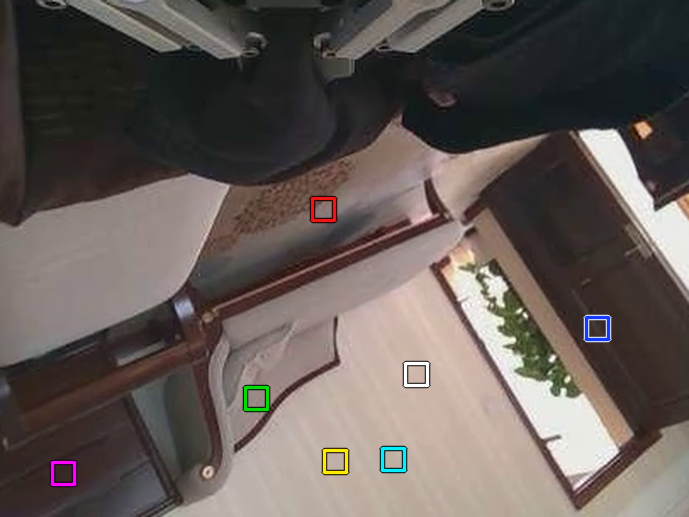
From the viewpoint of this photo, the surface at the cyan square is 3.74 m away.
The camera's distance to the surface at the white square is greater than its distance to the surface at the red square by 0.83 m.
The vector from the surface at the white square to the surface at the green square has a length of 1.03 m.
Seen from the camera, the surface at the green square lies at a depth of 3.46 m.
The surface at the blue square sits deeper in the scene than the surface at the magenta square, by 1.79 m.
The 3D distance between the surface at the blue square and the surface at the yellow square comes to 2.05 m.
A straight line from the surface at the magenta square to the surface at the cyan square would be 1.75 m long.
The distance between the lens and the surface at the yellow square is 3.62 m.
